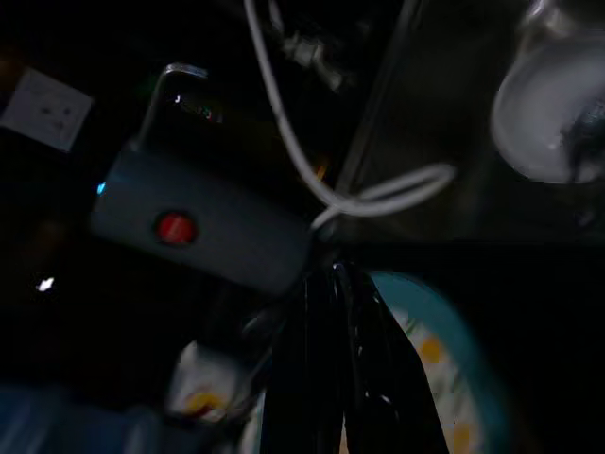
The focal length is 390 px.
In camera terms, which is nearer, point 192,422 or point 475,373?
point 475,373

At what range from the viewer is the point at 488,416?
0.489 feet

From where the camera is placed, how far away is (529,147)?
1.505 feet

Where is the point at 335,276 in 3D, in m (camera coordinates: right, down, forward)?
(0.008, 0.013, 0.097)

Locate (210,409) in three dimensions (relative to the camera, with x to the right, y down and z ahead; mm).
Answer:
(-106, 207, 429)

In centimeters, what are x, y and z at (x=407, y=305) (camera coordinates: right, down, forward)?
(5.7, 4.3, 20.8)

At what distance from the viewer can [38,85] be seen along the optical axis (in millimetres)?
464

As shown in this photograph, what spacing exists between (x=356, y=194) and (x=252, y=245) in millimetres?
159

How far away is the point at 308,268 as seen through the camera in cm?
46.1

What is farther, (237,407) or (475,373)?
(237,407)

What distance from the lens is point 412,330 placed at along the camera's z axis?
0.657 feet

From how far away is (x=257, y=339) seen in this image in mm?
480

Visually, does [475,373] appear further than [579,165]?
No

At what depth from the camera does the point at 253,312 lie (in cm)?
52.4

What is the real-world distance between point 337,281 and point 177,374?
433 mm

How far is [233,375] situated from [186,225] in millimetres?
182

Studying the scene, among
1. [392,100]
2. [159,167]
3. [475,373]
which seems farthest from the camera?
[392,100]

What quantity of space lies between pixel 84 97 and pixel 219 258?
0.896ft

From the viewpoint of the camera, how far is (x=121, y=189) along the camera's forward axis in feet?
1.266

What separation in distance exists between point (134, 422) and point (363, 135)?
437mm

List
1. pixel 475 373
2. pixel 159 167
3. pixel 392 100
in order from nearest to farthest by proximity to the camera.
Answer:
pixel 475 373 → pixel 159 167 → pixel 392 100

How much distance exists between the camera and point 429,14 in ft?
1.838

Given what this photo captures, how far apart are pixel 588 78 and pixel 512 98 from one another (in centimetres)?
7.3
